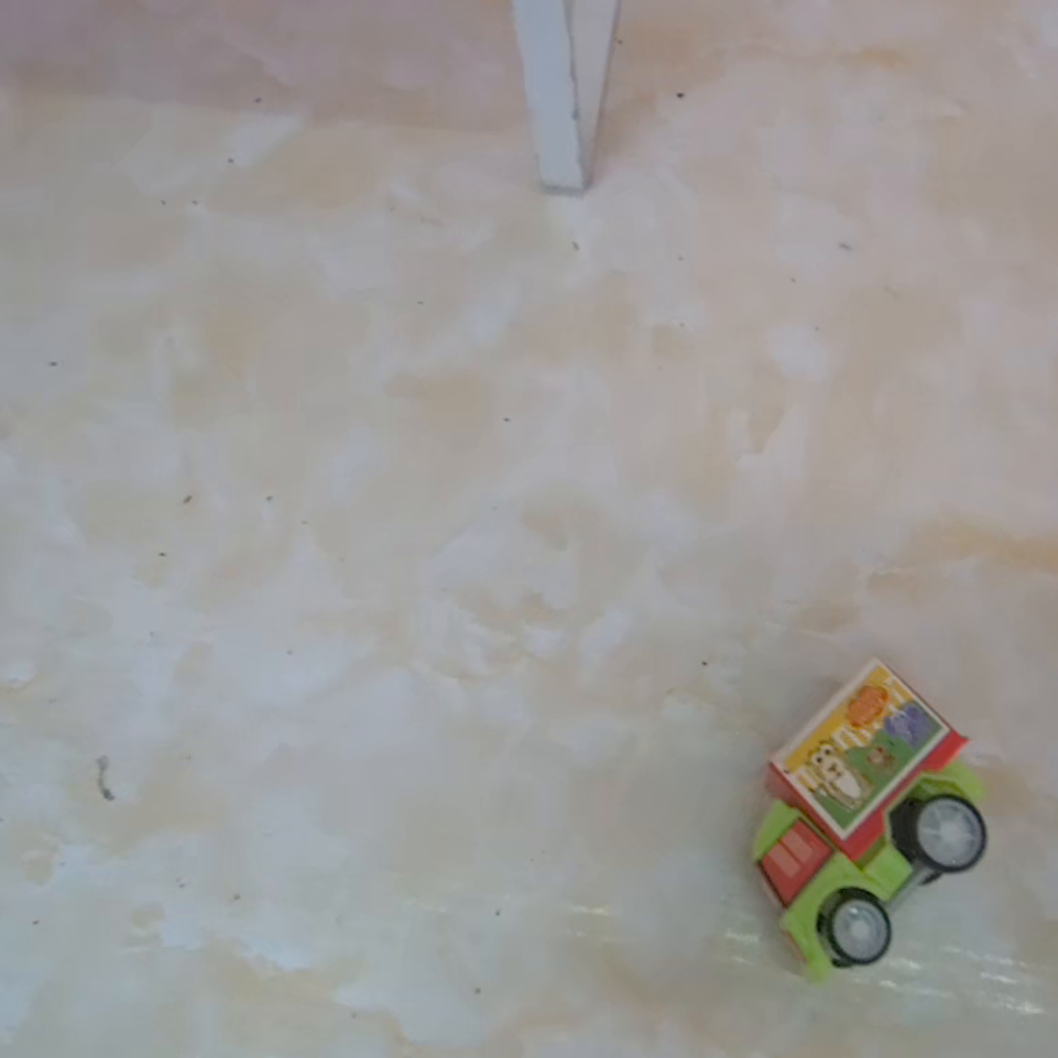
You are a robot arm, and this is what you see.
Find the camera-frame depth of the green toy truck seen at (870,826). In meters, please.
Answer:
Roughly 0.167 meters from the viewpoint.
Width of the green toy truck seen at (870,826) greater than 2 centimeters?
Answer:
yes
